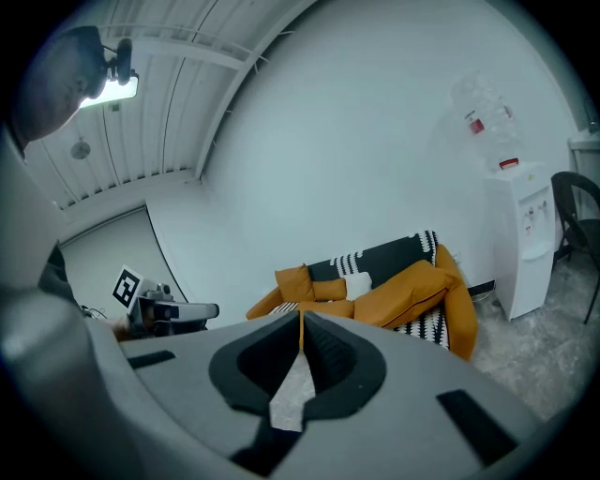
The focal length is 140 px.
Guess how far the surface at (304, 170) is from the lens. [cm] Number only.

110.2

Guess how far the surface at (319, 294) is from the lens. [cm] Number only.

121.7

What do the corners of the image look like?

Dark, from the fisheye lens

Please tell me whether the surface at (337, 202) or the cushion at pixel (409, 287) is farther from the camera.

surface at (337, 202)

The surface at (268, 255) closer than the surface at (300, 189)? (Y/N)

N.

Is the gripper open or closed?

The gripper looks closed, or nearly so.

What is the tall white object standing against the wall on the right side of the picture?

A water dispenser

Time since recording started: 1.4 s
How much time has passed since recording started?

1.4 seconds have passed since recording started.

